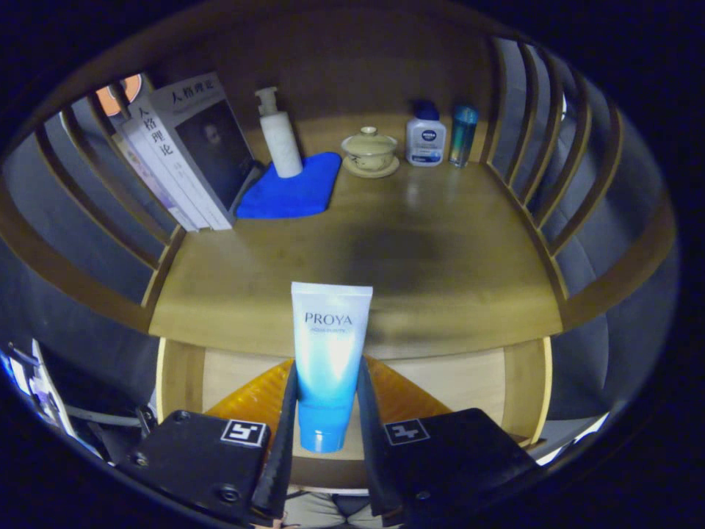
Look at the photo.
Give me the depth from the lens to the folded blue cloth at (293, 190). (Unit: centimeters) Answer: 31.6 centimeters
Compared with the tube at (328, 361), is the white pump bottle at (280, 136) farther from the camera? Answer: yep
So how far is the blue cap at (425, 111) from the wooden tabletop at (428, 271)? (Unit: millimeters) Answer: 265 millimeters
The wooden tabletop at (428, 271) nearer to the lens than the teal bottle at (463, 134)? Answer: yep
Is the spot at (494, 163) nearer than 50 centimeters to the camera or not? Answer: yep
